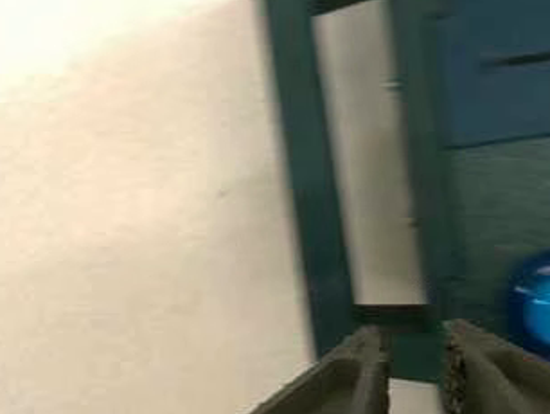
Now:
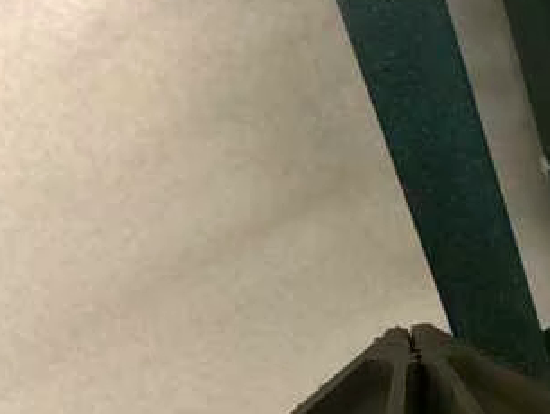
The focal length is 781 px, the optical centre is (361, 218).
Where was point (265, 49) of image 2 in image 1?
hidden
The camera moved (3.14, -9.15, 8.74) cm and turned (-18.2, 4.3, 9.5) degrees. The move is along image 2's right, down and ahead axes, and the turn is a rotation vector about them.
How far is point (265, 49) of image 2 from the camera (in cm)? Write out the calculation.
Same point in image 1: hidden, so can't triangulate
Depth by eye ≈ 18.9 cm
